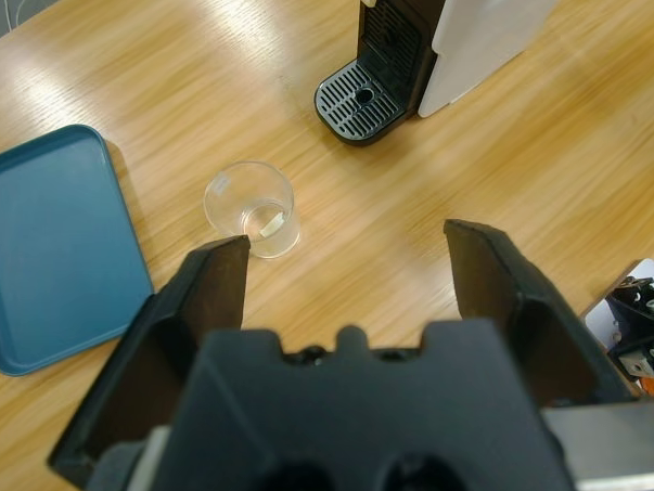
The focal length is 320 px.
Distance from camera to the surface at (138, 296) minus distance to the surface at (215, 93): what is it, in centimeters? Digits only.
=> -5.3
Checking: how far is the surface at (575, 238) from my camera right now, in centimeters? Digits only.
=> 33.6
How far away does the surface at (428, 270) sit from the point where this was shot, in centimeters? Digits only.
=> 33.3
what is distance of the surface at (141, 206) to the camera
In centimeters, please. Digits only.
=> 35.5
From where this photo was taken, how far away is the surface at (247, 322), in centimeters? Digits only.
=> 32.6
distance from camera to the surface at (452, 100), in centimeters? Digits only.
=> 37.1
